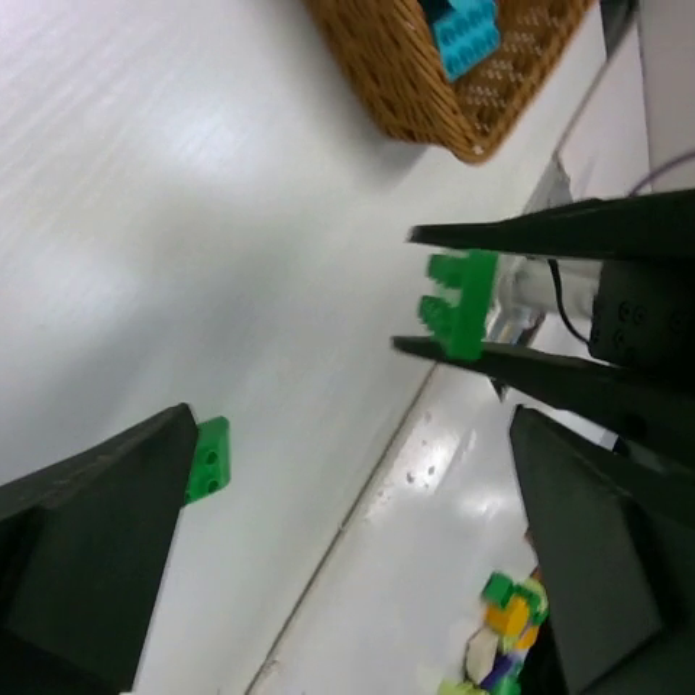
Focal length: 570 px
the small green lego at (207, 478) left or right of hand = left
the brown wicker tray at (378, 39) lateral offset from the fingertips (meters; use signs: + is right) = 0.010
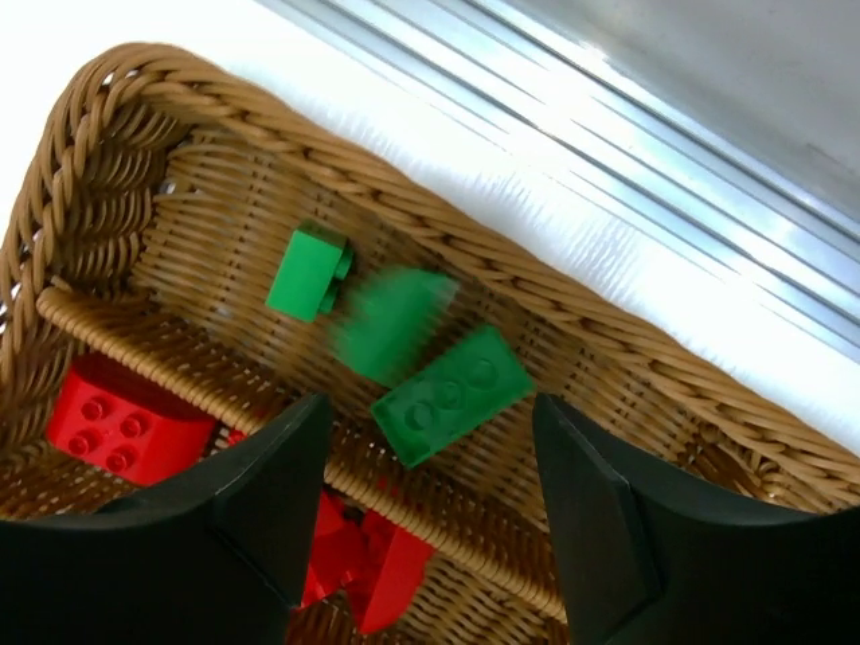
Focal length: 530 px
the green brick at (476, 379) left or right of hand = right
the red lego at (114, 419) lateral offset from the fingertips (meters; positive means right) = -0.126
